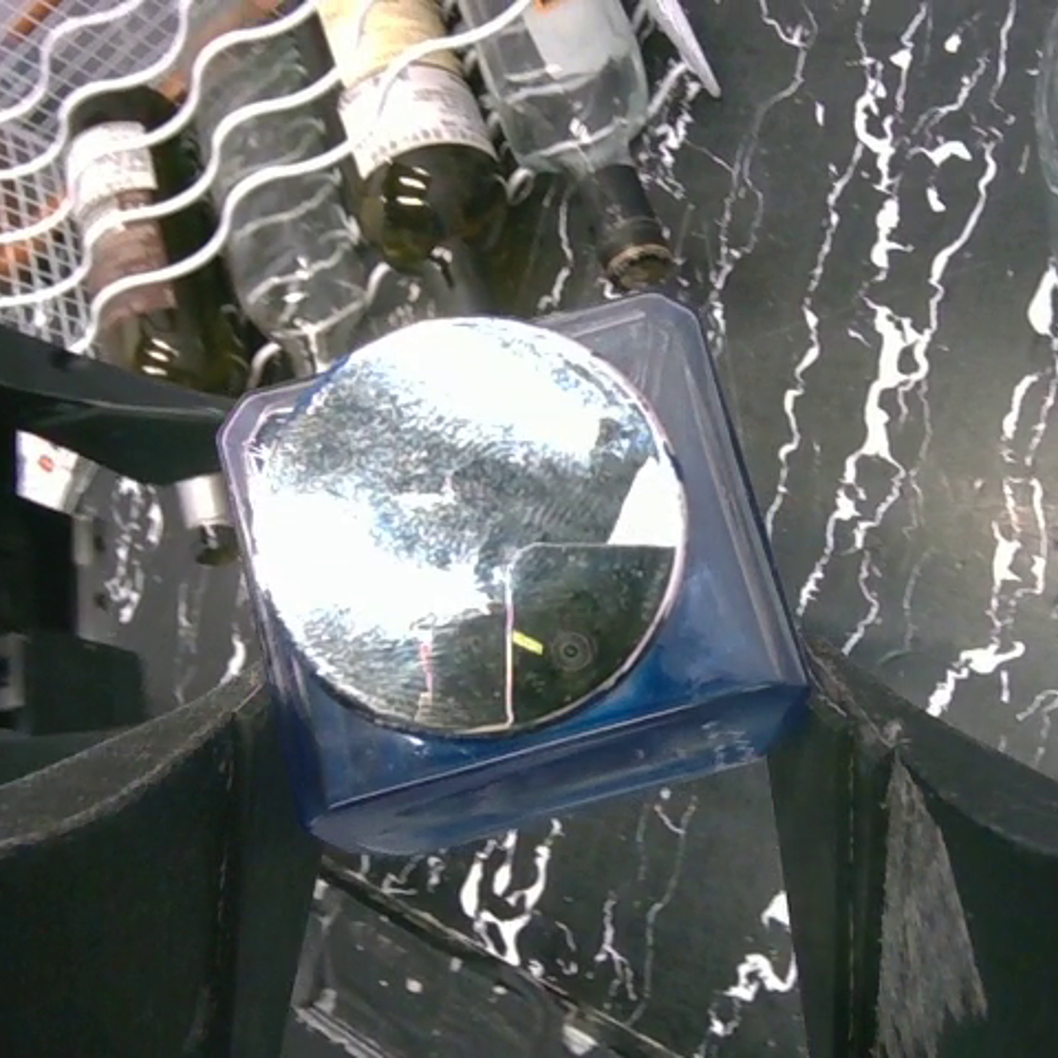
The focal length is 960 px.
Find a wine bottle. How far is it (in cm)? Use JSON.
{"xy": [428, 188], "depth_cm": 43.7}
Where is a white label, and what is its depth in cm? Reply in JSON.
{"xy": [428, 111], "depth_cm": 43.4}
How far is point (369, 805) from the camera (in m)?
0.111
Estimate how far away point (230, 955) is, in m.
0.094
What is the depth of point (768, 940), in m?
0.392
